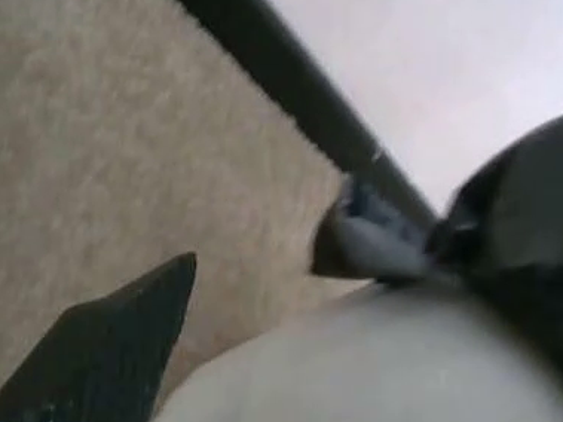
Of pixel 28,333 and pixel 479,76, is the latter farther from the camera? (Y/N)
=> Y
Of pixel 452,0 and pixel 284,107, is the latter farther from the camera? (Y/N)
=> Y
Of pixel 79,287 and pixel 320,112, is the latter farther from the camera? (Y/N)
=> Y
Tell me the distance from the camera to pixel 210,274. Give it in inches.
=> 14.1 in
